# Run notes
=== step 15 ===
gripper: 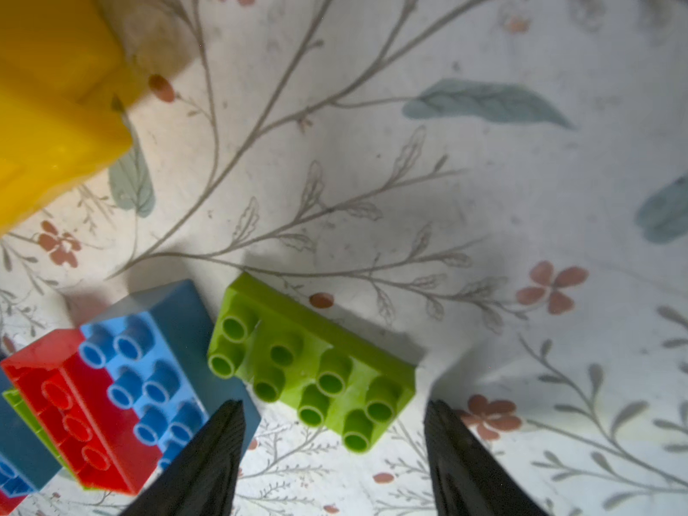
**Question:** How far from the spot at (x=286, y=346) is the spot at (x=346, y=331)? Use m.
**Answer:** 0.020

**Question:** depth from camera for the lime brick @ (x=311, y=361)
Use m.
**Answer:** 0.090

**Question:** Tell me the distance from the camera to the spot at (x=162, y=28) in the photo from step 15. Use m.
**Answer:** 0.072

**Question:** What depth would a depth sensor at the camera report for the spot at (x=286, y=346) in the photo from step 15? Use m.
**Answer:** 0.084

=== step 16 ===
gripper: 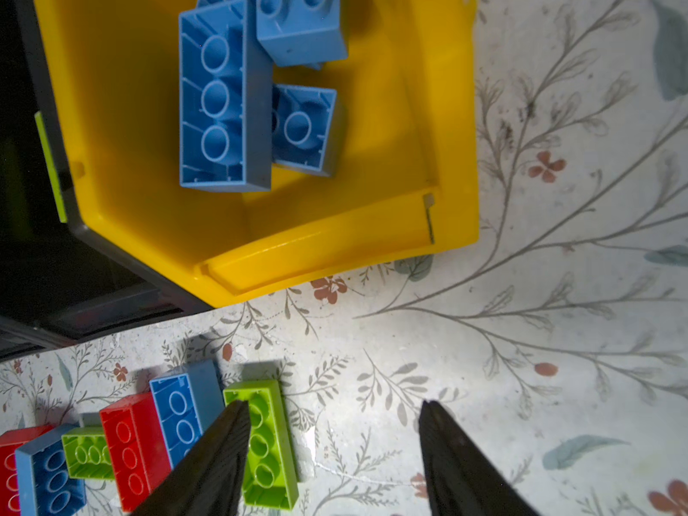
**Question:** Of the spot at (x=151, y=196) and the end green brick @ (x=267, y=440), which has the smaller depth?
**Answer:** spot at (x=151, y=196)

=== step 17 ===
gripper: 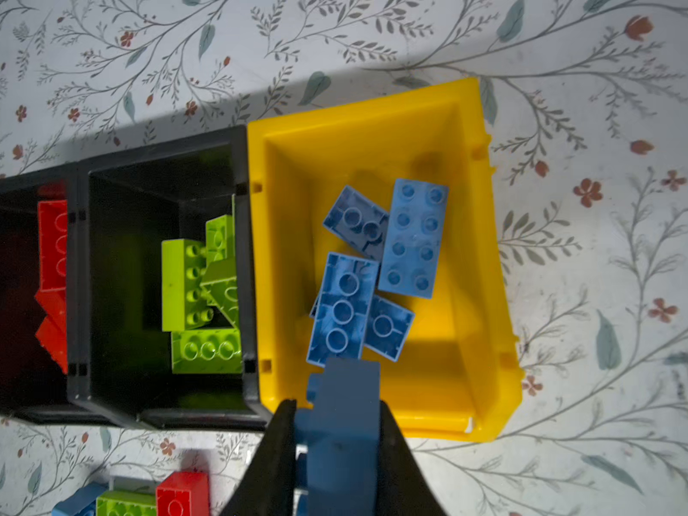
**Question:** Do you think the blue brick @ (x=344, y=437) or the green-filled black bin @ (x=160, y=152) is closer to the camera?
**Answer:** blue brick

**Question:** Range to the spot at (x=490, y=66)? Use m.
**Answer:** 0.212

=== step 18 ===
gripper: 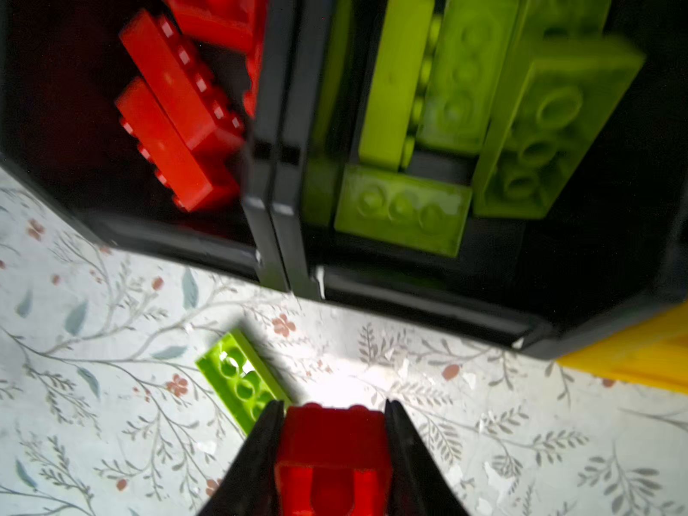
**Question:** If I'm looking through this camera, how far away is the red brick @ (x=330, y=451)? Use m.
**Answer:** 0.076

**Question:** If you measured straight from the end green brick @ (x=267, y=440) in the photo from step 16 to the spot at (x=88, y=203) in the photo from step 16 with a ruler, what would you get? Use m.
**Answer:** 0.137

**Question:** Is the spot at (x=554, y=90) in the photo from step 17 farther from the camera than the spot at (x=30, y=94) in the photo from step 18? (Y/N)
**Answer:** Y.

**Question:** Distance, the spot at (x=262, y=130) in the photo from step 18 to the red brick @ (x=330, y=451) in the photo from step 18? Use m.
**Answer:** 0.091

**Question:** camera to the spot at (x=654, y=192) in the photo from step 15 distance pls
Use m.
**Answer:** 0.065

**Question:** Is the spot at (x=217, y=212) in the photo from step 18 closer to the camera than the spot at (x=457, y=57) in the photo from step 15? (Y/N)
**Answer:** N.

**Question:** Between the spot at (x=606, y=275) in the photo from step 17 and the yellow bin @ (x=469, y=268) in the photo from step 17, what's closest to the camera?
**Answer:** yellow bin @ (x=469, y=268) in the photo from step 17

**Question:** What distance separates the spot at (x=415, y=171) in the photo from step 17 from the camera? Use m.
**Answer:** 0.213

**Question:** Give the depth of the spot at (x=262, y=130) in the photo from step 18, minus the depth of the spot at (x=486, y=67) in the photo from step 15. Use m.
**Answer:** 0.032

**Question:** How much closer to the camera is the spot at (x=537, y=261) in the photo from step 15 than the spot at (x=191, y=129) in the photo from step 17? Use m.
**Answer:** 0.183

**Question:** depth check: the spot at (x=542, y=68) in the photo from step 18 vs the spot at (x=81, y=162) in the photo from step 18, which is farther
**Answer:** spot at (x=81, y=162) in the photo from step 18

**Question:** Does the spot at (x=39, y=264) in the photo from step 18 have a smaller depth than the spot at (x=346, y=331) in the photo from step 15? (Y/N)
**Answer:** N.

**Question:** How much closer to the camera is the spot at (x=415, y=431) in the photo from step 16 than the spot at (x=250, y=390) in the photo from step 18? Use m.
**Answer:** 0.035

